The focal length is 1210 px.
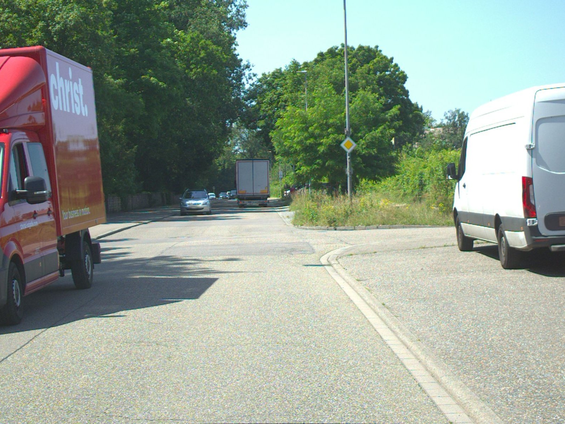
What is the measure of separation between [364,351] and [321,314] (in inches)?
114

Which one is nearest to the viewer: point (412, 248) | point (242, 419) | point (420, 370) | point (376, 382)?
point (242, 419)

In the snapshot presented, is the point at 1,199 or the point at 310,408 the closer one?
the point at 310,408

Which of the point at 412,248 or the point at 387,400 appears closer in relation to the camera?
the point at 387,400

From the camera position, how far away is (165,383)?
905 centimetres

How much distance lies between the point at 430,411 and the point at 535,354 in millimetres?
2344

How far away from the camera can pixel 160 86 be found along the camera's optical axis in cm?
7625

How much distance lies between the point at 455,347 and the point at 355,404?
101 inches

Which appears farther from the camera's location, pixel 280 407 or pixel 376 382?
pixel 376 382

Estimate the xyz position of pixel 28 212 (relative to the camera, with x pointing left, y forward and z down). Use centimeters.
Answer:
(292, 1394, 1)

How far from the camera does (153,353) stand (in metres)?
10.8

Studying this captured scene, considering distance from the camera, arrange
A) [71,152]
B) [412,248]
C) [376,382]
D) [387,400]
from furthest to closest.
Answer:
[412,248] → [71,152] → [376,382] → [387,400]

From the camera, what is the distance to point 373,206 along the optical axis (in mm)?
40220

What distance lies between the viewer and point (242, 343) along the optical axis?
37.4ft

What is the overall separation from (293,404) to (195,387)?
100cm

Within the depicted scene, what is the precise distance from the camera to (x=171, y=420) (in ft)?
25.4

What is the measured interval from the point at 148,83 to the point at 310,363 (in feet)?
215

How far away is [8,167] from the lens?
15046 millimetres

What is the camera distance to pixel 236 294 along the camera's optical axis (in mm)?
16128

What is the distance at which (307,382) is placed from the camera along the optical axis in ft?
30.3

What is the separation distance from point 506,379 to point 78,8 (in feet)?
172

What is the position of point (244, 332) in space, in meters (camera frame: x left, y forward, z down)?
(0.38, 12.18, 1.21)

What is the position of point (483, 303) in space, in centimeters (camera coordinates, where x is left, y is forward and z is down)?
(-231, 1394, 105)
